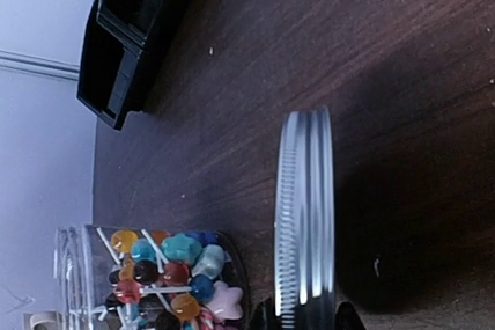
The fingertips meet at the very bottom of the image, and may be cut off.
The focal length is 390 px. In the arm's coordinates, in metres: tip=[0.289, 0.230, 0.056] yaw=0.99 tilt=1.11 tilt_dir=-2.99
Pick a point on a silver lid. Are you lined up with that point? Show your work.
Silver lid: at (303, 227)
Going straight down, the gripper lands at: (416, 294)
Error right in the image ≈ 0.014 m (measured parallel to the ground, though from here the point appears left of the landing spot)
Error up in the image ≈ 0.024 m
Image right, in the arm's axes = (cos(yaw), sin(yaw)) = (cos(0.99), sin(0.99)) = (0.549, 0.836)
Image up, in the arm's axes = (-sin(yaw), cos(yaw)) = (-0.836, 0.549)
Move = error right · image right + error up · image up = 0.014 · (0.549, 0.836) + 0.024 · (-0.836, 0.549) = (-0.012, 0.025) m
Goal = tip + move = (0.289, 0.230) + (-0.012, 0.025) = (0.277, 0.255) m
Length of the move = √((-0.012)² + 0.025²) = 0.028 m
Lined up (within 0.02 m)? 0.028 ≥ 0.02, so no
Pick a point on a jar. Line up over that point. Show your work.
Jar: at (154, 299)
Going straight down, the gripper lands at: (416, 294)
Error right in the image ≈ -0.118 m
Error up in the image ≈ -0.014 m
Image right, in the arm's axes = (cos(yaw), sin(yaw)) = (cos(0.99), sin(0.99)) = (0.549, 0.836)
Image up, in the arm's axes = (-sin(yaw), cos(yaw)) = (-0.836, 0.549)
Move = error right · image right + error up · image up = -0.118 · (0.549, 0.836) + (-0.014) · (-0.836, 0.549) = (-0.053, -0.106) m
Goal = tip + move = (0.289, 0.230) + (-0.053, -0.106) = (0.236, 0.124) m
Length of the move = √((-0.053)² + (-0.106)²) = 0.119 m
Lined up already (within 0.02 m)? 0.119 ≥ 0.02, so no
